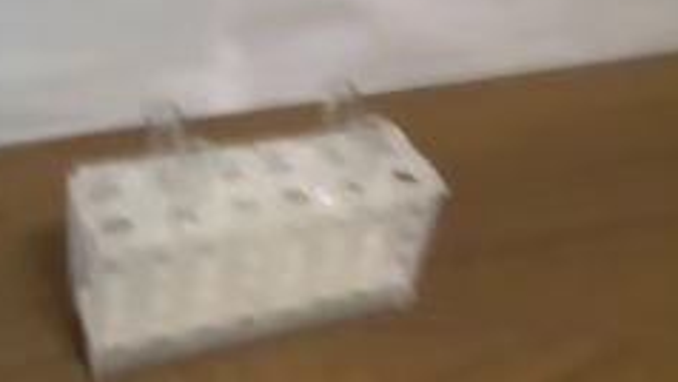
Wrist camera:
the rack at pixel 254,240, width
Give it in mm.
106 mm.
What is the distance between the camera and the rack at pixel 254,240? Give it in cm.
45.3 cm.
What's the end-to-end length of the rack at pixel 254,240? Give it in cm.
19.0 cm.
